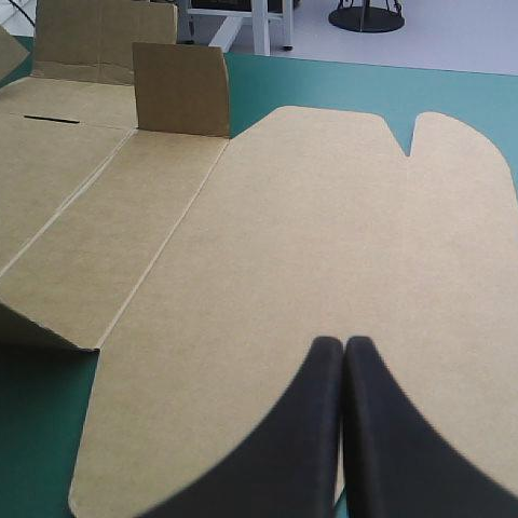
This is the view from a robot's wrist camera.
With respect to the gripper tips, the lateral displacement of the lid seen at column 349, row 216 is 0.3 inches to the right.
The lid has a depth from the camera of 17.7 inches.
